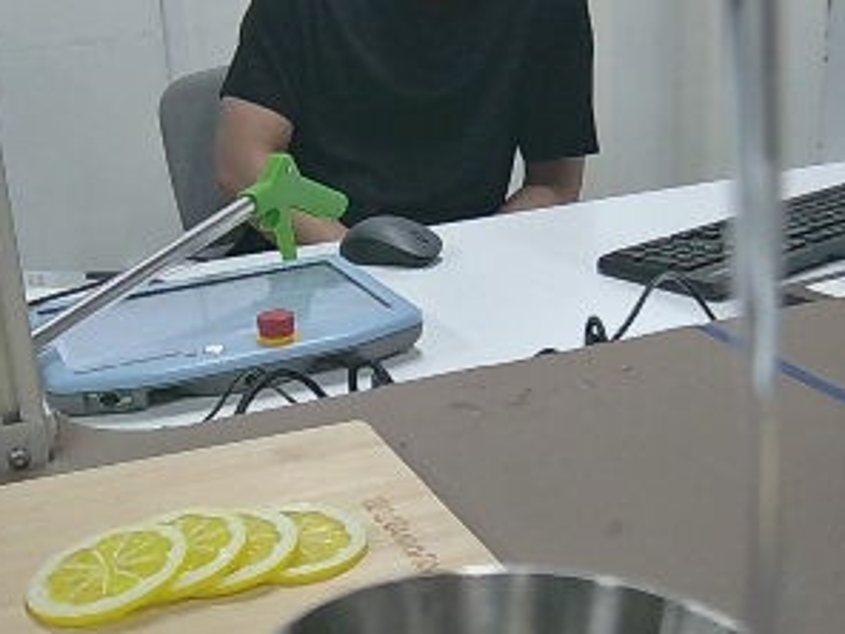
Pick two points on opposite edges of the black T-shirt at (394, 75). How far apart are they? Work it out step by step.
Actual span ≈ 48.1 cm
Edges: (229, 75), (592, 75)
Apparent span = 592 - 229 = 363 px
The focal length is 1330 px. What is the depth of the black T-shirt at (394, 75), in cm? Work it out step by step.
Distance from the camera = focal length · actual span / apparent span = 1330 · 48.1 / 363 = 176.2 cm
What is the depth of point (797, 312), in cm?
77.6
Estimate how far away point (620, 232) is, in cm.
136.7
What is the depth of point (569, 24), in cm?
174.9
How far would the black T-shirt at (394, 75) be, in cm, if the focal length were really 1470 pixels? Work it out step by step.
Distance from the camera = focal length · actual span / apparent span = 1470 · 48.1 / 363 = 194.8 cm
